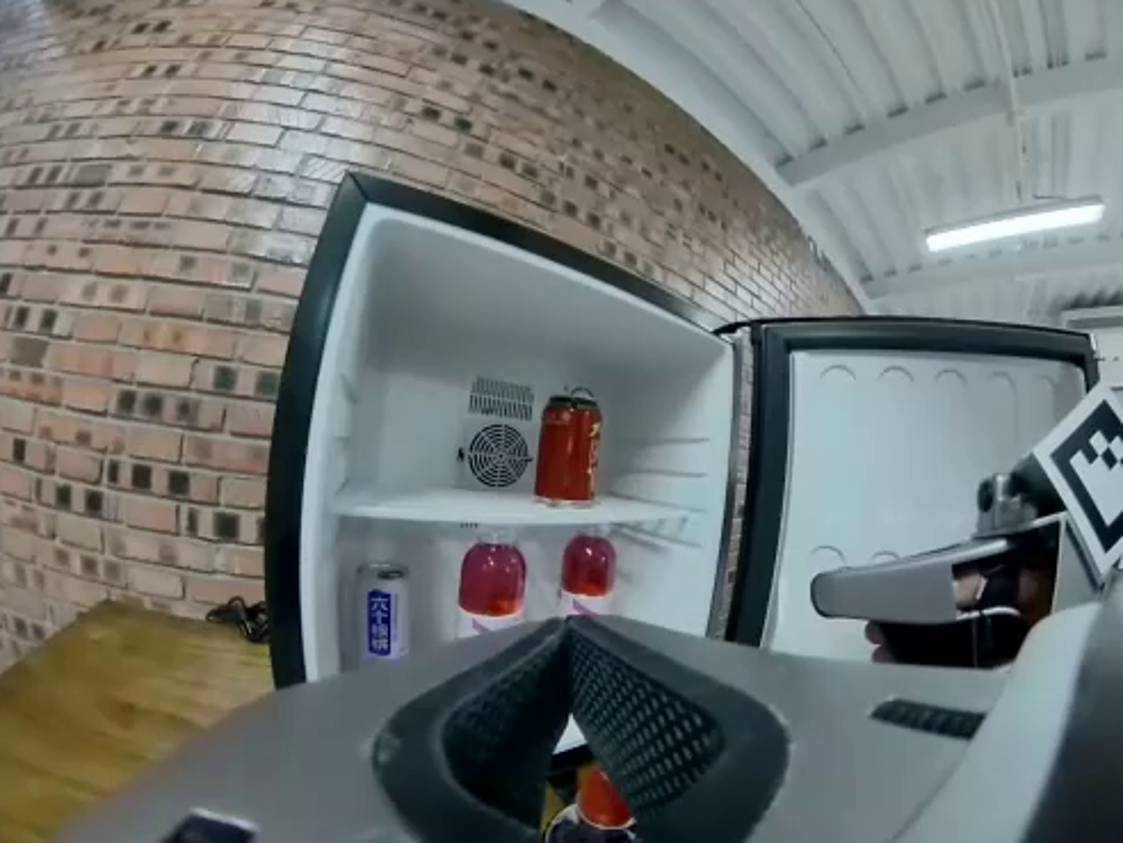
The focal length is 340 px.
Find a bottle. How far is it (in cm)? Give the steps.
Pixel: (491, 576)
Edges: (459, 583), (523, 587)
Apparent span = √((523 − 459)² + (587 − 583)²) = 64 px
Physical span ≈ 6.0 cm
Depth = focal length × physical span / apparent span = 340 × 6.0 / 64 = 31.9 cm
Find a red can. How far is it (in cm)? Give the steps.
Pixel: (567, 464)
Edges: (540, 445), (599, 450)
Apparent span = √((599 − 540)² + (450 − 445)²) = 59 px
Physical span ≈ 6.1 cm
Depth = focal length × physical span / apparent span = 340 × 6.1 / 59 = 35.2 cm
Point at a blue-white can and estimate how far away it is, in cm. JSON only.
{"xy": [380, 581], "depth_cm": 26.6}
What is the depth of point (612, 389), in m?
0.51
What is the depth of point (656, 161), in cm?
88.3
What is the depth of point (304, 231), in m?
0.47
